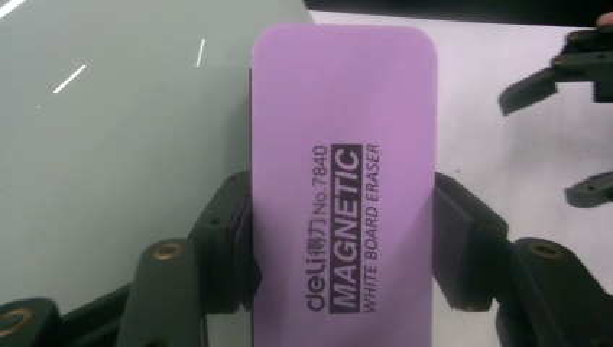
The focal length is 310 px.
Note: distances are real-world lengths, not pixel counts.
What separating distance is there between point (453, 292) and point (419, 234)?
0.016 metres

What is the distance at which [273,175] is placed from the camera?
0.279 ft

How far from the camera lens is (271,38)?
0.273 feet

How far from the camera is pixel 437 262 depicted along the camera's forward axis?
8.4 centimetres

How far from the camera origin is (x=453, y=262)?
0.252ft

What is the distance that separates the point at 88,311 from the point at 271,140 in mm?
55

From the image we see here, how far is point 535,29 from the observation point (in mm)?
376

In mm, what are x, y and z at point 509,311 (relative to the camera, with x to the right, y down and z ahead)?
(44, 30, 67)

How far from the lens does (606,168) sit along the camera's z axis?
26.7 cm

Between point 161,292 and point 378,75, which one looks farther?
point 378,75

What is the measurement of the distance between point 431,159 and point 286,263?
0.160 feet

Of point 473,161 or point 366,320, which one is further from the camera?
point 473,161

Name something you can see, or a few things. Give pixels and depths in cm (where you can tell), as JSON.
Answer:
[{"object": "purple magnetic whiteboard eraser", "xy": [344, 188], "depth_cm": 8.5}, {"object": "board", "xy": [109, 145]}]

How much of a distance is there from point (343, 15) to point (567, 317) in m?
0.510

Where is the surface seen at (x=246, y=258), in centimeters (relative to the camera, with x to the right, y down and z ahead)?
(-1.5, 2.1, 8.0)

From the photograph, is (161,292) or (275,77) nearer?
(161,292)

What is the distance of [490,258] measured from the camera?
2.80 inches

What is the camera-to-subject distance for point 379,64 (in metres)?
0.084
